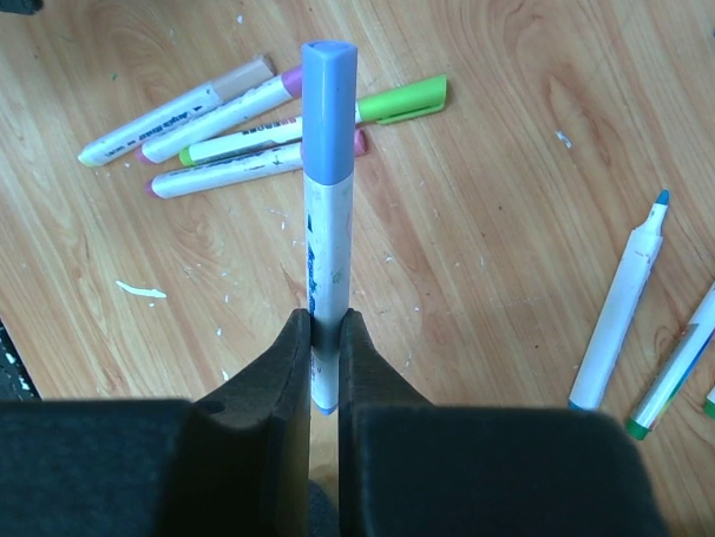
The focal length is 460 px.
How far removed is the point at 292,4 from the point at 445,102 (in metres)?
0.091

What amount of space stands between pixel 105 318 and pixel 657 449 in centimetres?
31.2

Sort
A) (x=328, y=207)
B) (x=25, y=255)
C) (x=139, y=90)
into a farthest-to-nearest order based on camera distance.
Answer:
(x=25, y=255)
(x=139, y=90)
(x=328, y=207)

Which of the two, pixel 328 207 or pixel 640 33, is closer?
pixel 328 207

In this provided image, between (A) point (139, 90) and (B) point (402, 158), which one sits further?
(A) point (139, 90)

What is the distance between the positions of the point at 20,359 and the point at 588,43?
0.378 metres

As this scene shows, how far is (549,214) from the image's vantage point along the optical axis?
21.5 centimetres

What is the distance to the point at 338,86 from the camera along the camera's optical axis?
3.78 inches

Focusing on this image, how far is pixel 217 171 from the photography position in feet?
0.773

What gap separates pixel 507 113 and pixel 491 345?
0.112 metres

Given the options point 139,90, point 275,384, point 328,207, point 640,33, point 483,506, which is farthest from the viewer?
point 139,90

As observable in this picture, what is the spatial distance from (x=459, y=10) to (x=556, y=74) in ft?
0.174

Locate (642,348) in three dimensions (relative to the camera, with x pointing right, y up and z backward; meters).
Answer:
(0.134, -0.038, -0.217)

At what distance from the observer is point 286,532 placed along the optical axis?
0.074 m

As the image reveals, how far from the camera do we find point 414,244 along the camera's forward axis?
231mm

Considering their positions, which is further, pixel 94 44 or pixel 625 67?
pixel 94 44

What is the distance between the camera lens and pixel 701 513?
22.5 cm

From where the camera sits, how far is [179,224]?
258mm

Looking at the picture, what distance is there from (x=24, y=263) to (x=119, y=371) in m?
0.093

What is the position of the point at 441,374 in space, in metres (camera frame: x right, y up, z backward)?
(0.044, -0.055, -0.240)

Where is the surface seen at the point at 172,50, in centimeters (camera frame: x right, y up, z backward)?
(-9.9, 11.7, -24.1)

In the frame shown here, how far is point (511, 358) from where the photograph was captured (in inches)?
9.10

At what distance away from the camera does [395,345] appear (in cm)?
24.3
